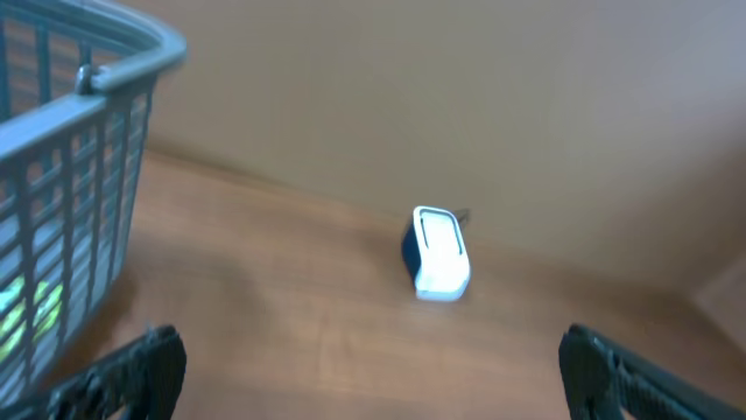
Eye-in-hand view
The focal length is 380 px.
<question>Suppose a check flags an error unless the green packet near [50, 307] sits left of the gripper from the camera's view. Would the check pass?</question>
<answer>yes</answer>
<question>If I pad the canvas so the basket near [86, 51] ends up centred, which side needs the extra padding, left or right?</question>
<answer>left</answer>
